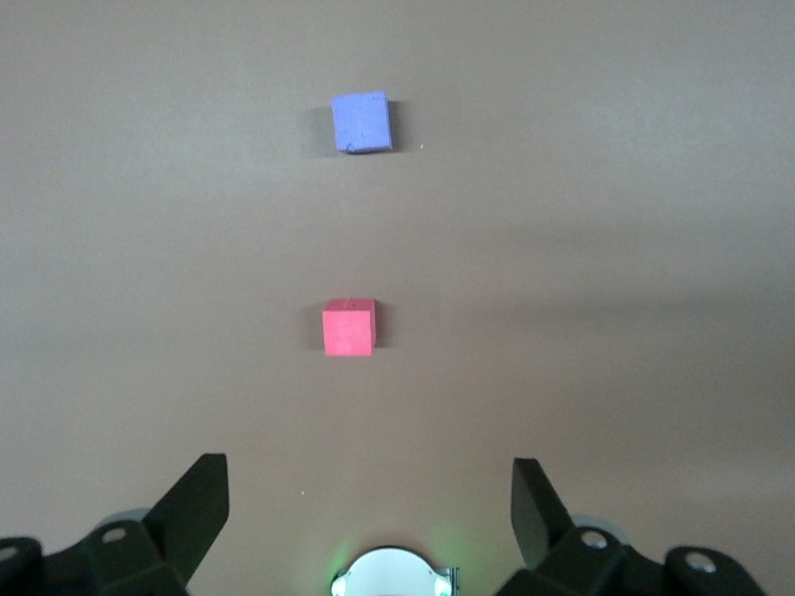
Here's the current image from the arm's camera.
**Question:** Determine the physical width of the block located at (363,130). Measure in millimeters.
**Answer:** 61 millimeters.

